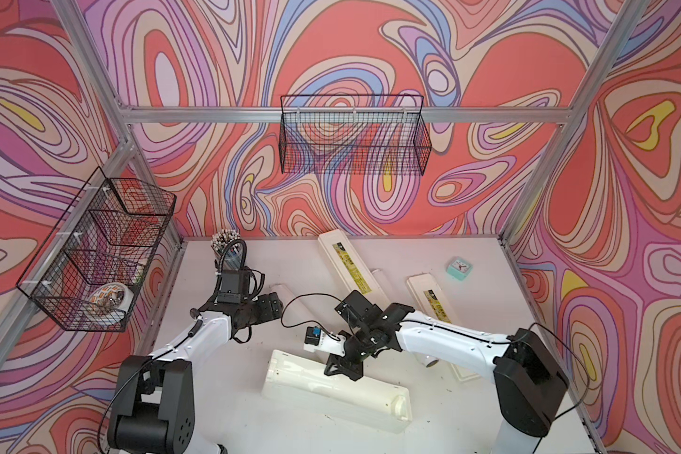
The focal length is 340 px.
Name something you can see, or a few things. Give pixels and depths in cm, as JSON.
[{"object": "small teal box", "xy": [458, 269], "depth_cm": 111.2}, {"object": "patterned bowl in basket", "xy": [118, 295], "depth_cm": 74.0}]
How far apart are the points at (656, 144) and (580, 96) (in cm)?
26.1
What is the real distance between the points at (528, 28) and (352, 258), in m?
0.696
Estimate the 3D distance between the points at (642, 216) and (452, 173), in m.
0.487
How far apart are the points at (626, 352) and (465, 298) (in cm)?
40.0
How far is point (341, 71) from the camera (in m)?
0.857
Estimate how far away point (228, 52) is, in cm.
82.2
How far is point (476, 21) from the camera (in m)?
0.780
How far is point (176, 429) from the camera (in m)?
0.450
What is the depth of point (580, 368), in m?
0.914
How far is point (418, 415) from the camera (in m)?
0.848
